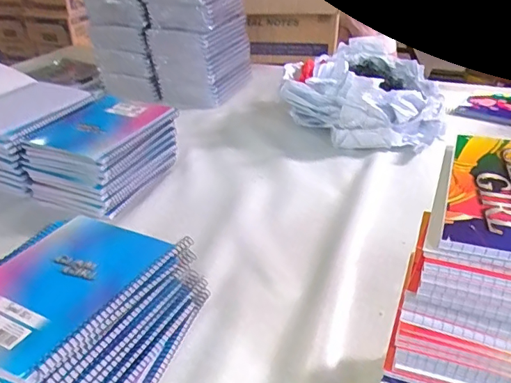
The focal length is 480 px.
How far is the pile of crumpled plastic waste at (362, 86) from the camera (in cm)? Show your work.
Endpoints: (280, 95), (442, 95)
Physical size ≈ 33.6 cm
Size in pixels = 442 - 280 = 162 px
Distance from the camera = focal length * physical size / size in pixels = 480 * 33.6 / 162 = 99.6 cm
